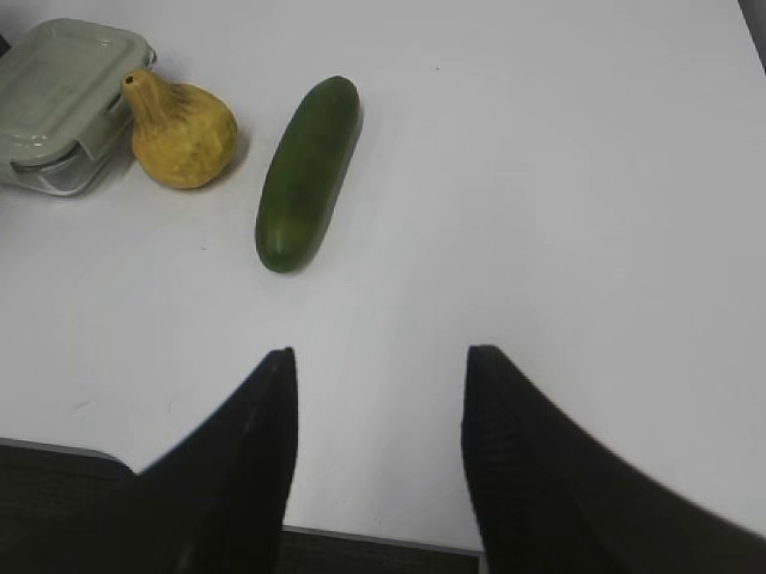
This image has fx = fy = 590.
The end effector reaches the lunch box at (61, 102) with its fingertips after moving 206 mm to the left, 9 mm up and 311 mm forward.
